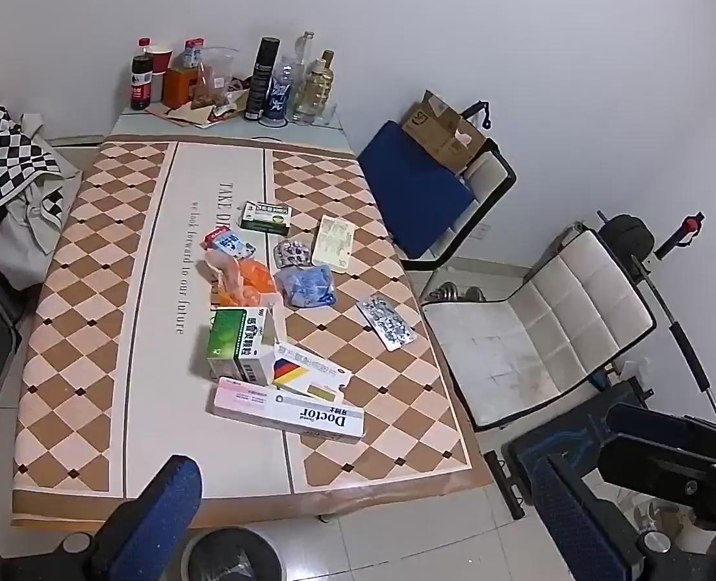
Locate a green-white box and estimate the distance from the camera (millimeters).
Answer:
(234,343), 508 millimeters

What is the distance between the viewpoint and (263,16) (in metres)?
0.931

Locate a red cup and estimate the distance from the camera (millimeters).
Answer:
(160,61), 895 millimeters

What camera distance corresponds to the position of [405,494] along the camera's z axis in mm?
516

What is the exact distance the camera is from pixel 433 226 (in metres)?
1.275

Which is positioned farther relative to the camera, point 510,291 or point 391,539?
point 510,291

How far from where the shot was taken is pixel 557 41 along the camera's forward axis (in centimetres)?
111.5

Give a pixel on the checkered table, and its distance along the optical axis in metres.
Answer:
(90, 316), 0.522 metres

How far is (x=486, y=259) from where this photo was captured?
7.058 ft

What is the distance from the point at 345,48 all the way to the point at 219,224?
748 mm

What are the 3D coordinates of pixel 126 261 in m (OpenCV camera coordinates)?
(-0.403, -0.061, 0.610)

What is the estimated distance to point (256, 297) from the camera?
619mm

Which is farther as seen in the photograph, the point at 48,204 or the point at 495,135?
the point at 495,135

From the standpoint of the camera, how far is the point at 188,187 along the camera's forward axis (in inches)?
30.59

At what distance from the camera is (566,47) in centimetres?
113.1

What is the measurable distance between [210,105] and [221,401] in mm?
869

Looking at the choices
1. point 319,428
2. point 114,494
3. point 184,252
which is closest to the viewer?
point 114,494

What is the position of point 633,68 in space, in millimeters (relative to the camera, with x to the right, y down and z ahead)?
(1150, -1003, 1197)

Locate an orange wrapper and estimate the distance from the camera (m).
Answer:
(243,284), 0.610 m

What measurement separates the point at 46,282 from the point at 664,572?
2.531 ft

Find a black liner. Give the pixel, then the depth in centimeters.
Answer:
(234, 572), 84.3 centimeters

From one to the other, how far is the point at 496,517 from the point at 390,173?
1316 mm

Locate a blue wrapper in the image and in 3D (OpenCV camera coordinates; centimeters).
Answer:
(306, 284), at (-8.9, -1.2, 68.4)
